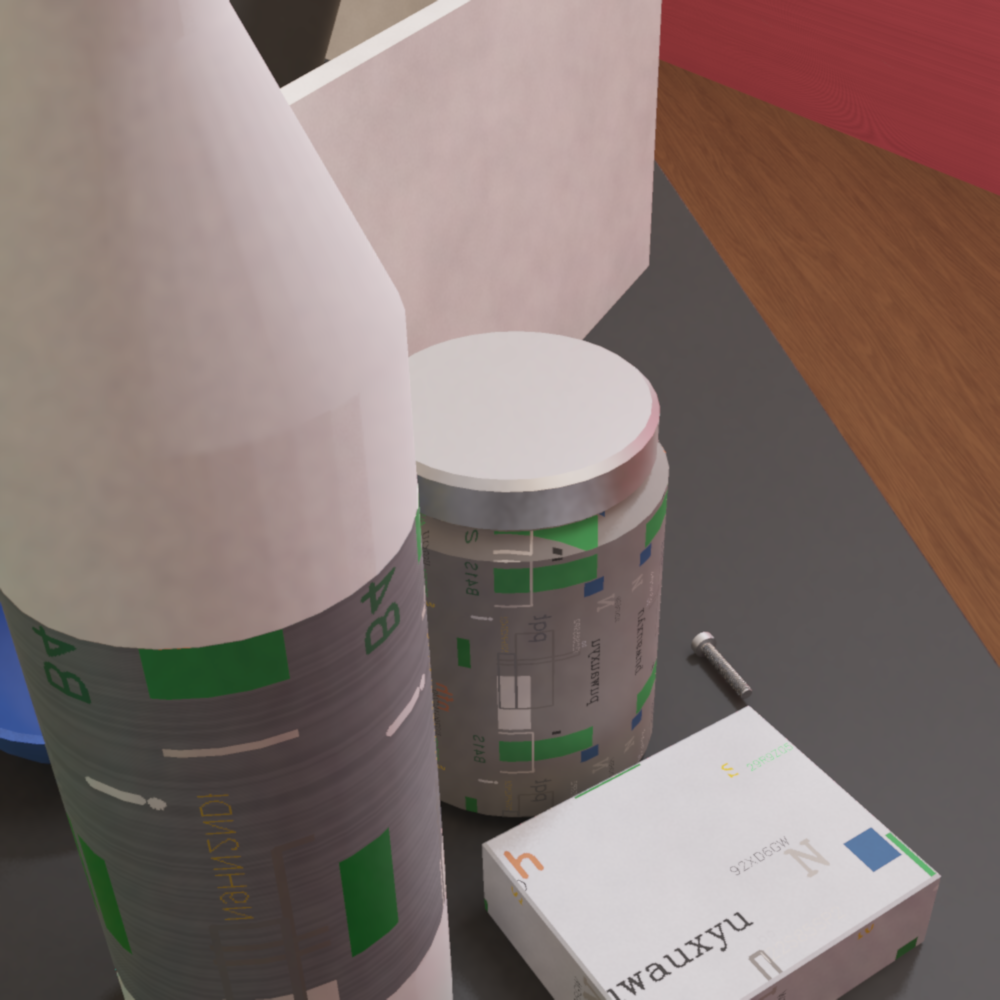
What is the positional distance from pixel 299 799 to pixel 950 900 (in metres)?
0.20

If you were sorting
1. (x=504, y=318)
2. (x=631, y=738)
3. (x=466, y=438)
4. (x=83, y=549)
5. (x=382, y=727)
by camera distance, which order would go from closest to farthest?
(x=83, y=549) < (x=382, y=727) < (x=466, y=438) < (x=631, y=738) < (x=504, y=318)

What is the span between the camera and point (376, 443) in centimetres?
21.5

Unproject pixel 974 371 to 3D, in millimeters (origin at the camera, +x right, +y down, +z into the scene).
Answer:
(823, -223, 2343)

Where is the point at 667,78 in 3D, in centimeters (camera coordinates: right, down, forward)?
(44.6, -112.2, 359.3)

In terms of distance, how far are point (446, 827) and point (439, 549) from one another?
0.314ft

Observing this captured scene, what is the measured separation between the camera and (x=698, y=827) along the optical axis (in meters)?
0.34

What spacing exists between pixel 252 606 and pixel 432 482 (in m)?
0.11

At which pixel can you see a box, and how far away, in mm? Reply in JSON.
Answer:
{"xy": [709, 879], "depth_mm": 325}

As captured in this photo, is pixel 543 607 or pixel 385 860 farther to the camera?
pixel 543 607

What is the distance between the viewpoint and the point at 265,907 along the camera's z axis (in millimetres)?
252

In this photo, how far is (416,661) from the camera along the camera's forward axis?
25.2 cm

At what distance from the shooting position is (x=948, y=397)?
227.6 cm

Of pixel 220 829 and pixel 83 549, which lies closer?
pixel 83 549

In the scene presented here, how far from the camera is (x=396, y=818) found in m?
0.26

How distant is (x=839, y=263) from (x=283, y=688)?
8.584 ft

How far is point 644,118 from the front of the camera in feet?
1.95

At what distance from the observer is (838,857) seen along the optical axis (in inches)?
12.97
